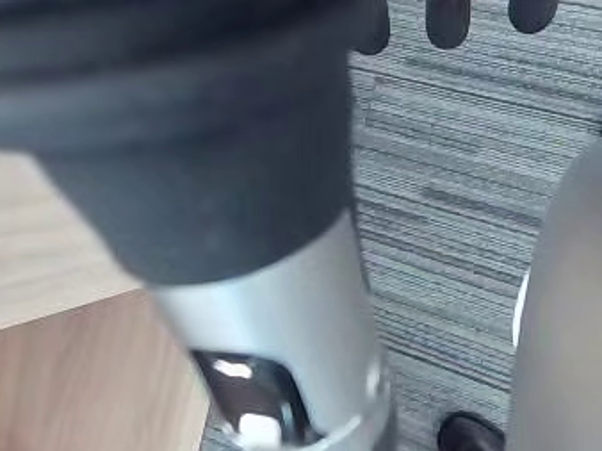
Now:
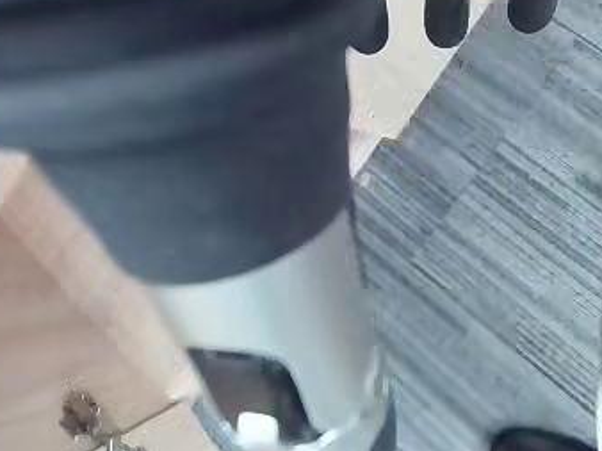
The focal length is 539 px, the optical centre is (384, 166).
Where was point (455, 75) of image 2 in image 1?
hidden
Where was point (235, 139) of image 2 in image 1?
on the gripper
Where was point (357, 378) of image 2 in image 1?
on the gripper
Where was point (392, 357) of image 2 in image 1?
hidden
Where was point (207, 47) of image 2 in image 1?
on the gripper
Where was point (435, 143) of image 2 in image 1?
hidden
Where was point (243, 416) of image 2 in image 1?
on the gripper
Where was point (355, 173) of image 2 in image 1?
hidden
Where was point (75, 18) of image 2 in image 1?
on the gripper
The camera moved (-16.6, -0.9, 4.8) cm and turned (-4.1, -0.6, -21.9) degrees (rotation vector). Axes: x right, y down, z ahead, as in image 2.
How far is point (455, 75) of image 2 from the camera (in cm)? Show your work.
In image 1: hidden, so can't triangulate
Estimated depth ≈ 63.0 cm
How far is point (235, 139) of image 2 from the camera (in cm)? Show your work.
In image 1: it moves with the camera, so can't triangulate
Estimated depth ≈ 5.3 cm
